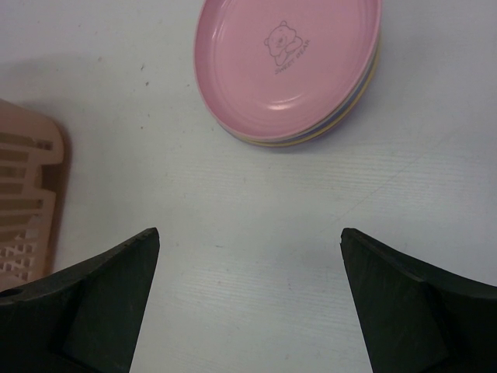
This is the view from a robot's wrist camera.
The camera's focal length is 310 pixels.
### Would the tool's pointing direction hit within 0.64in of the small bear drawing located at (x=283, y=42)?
No.

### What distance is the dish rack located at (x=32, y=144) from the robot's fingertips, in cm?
43.4

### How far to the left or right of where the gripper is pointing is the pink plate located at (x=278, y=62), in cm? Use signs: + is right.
3.0

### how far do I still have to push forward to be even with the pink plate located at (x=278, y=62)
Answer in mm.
217

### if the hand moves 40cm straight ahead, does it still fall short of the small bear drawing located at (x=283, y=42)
No.

